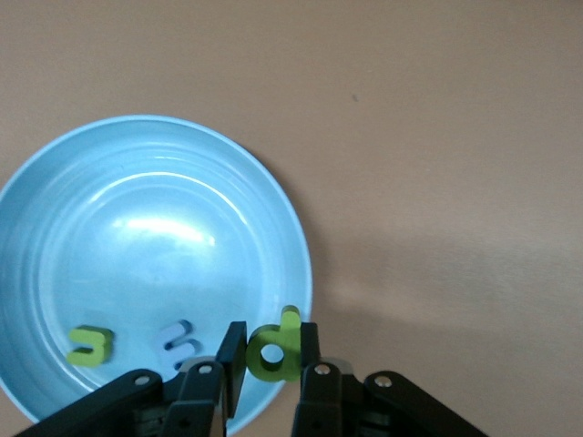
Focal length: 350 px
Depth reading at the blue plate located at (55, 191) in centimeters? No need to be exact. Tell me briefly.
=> Somewhere near 22 cm.
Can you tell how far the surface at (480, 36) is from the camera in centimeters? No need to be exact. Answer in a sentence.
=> I'd estimate 23 cm.
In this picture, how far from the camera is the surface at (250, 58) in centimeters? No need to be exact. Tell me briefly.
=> Roughly 23 cm.
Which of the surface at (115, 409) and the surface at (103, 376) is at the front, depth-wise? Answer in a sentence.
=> That would be the surface at (115, 409).
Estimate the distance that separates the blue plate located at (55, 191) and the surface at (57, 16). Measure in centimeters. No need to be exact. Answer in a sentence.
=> It's about 12 cm.
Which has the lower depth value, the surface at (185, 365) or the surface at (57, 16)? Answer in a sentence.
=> It's the surface at (185, 365).
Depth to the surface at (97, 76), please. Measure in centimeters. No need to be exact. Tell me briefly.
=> About 24 cm.
